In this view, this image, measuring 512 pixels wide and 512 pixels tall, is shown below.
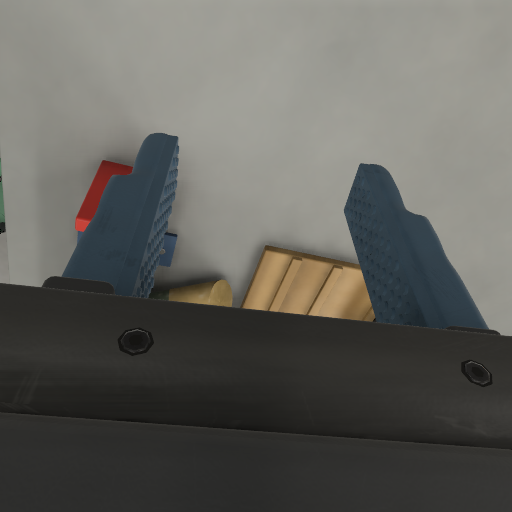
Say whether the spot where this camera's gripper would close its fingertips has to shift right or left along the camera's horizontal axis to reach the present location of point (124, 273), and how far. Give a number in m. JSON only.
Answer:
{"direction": "left", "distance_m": 0.030}

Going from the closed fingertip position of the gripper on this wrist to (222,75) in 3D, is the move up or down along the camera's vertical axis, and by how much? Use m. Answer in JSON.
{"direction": "up", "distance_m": 0.107}

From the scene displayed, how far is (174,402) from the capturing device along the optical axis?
5.4 centimetres

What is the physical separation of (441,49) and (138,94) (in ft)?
0.748

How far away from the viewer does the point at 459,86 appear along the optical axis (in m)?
0.339

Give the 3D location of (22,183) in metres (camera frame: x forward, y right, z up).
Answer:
(0.375, -0.201, 0.062)

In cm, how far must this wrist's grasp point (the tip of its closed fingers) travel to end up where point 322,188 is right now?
25.1

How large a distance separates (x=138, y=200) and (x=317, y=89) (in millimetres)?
266

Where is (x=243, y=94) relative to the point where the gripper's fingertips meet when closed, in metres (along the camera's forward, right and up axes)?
(0.184, -0.013, 0.096)

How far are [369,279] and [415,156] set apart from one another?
289mm

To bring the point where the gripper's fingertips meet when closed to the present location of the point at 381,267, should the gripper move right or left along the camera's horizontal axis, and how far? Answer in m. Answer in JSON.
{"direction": "right", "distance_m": 0.031}

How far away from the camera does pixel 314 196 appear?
0.398 m

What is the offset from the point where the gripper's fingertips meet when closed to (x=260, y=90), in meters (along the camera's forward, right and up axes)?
(0.183, 0.000, 0.099)

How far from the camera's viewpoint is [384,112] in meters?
0.349

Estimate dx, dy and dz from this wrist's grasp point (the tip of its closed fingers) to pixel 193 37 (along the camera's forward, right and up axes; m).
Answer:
(0.157, -0.048, 0.126)

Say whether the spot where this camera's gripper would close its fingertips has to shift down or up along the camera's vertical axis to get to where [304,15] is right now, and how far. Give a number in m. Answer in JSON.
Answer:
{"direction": "up", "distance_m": 0.139}

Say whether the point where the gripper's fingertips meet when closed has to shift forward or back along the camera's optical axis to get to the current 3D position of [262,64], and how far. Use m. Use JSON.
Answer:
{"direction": "forward", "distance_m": 0.171}

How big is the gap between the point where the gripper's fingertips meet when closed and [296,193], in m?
0.249

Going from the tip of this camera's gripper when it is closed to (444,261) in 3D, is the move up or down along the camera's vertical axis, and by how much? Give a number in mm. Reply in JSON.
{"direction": "down", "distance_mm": 29}

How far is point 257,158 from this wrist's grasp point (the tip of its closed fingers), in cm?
22.7
